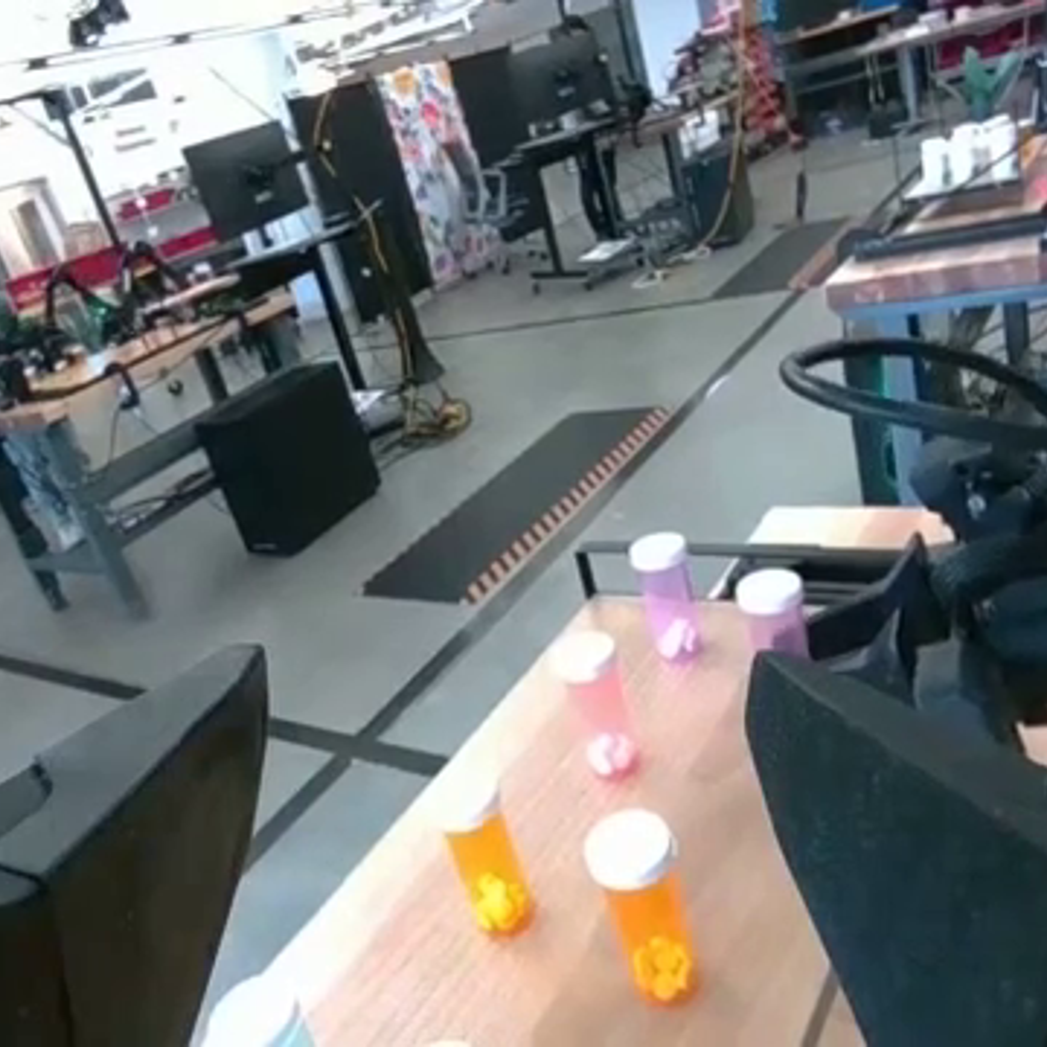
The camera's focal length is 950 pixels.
If the white cap @ (626, 841) and the pink bottle @ (658, 551) were lined up directly in front of the lens without changing how far each is from it, which would be at least partly hidden, the pink bottle @ (658, 551) or the white cap @ (626, 841)?
Answer:
The pink bottle
Someone says the pink bottle @ (658, 551) is farther from the camera than the white cap @ (626, 841). Are they right?
Answer:
Yes
